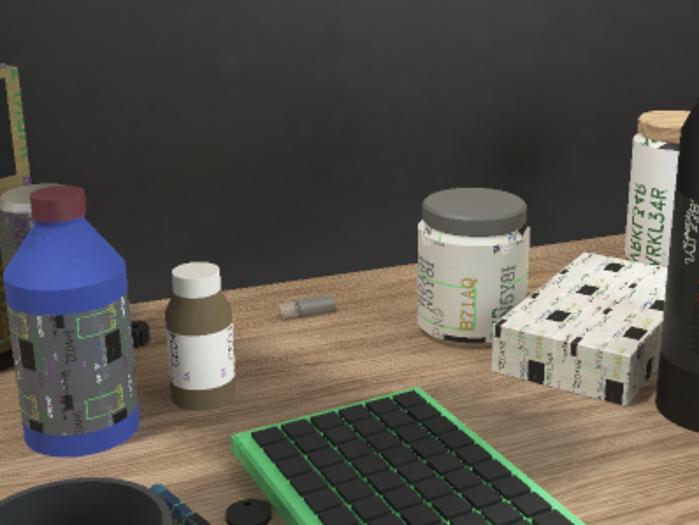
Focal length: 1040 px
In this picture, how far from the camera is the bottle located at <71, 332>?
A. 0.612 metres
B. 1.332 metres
A. 0.612 metres
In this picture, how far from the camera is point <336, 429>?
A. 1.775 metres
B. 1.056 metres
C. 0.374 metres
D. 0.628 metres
D. 0.628 metres
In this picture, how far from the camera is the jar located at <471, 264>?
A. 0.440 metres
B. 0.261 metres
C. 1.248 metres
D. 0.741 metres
D. 0.741 metres
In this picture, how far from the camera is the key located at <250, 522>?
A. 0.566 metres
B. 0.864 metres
A. 0.566 metres
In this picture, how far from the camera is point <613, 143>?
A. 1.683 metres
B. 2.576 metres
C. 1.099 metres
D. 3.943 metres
C. 1.099 metres
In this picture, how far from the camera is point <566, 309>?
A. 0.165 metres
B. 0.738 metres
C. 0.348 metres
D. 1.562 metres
B. 0.738 metres
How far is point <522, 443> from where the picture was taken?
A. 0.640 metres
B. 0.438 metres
A. 0.640 metres
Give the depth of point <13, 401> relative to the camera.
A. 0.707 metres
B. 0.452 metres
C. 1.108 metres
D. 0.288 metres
A. 0.707 metres
